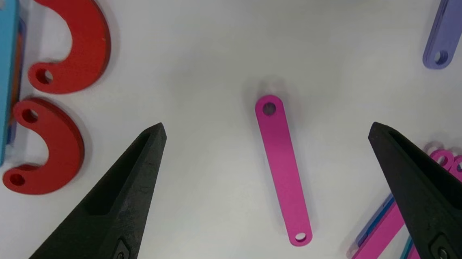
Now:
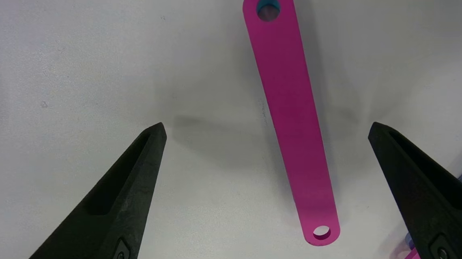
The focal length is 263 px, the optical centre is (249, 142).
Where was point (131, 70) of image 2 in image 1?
[182, 133]
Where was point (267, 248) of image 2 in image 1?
[263, 248]
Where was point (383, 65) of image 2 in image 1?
[337, 131]
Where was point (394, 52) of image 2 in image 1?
[343, 124]
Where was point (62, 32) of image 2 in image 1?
[141, 110]
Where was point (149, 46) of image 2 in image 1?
[195, 119]
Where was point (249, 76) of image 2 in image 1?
[255, 137]
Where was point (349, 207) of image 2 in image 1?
[318, 219]
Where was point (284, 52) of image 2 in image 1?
[278, 127]
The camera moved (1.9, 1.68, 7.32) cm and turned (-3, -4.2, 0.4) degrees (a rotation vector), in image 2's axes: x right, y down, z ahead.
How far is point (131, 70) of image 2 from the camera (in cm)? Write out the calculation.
In image 1: (182, 133)
Lens distortion: small
Without the rotation = (182, 133) rotated by (3, 4.2, -0.4) degrees = (202, 120)
Disparity in x = 202 - 131 = 71 px
Pixels from centre = 202 - 249 = -47 px
Depth = (focal length · move right - pixels from centre · move ahead) / disparity = (263 · 1.9 - (-47) · 7.32) / 71 = (499.7 - (-344.04)) / 71 = 843.74 / 71 = 11.9 cm
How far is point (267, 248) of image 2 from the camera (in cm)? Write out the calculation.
In image 1: (263, 248)
Lens distortion: small
Without the rotation = (263, 248) rotated by (3, 4.2, -0.4) degrees = (283, 233)
Disparity in x = 283 - 267 = 16 px
Pixels from centre = 283 - 249 = 34 px
Depth = (focal length · move right - pixels from centre · move ahead) / disparity = (263 · 1.9 - 34 · 7.32) / 16 = (499.7 - 248.88) / 16 = 250.82 / 16 = 15.7 cm
